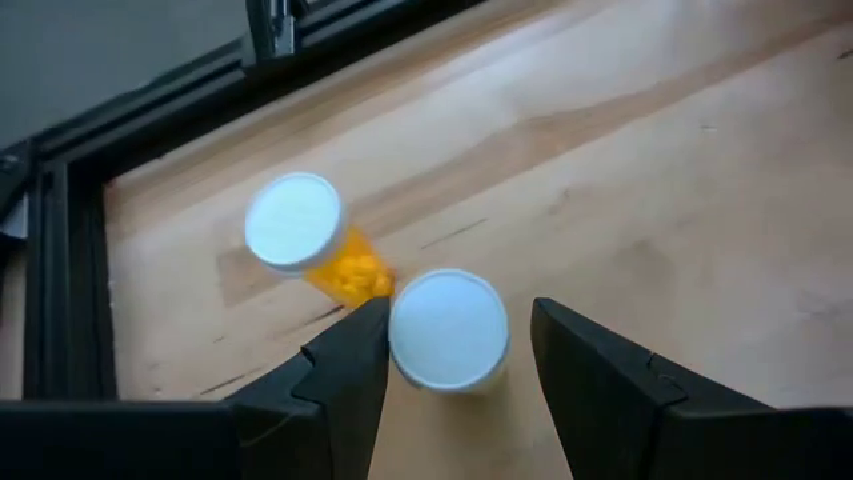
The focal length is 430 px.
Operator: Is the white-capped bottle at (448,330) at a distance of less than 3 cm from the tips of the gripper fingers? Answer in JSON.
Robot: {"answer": true}
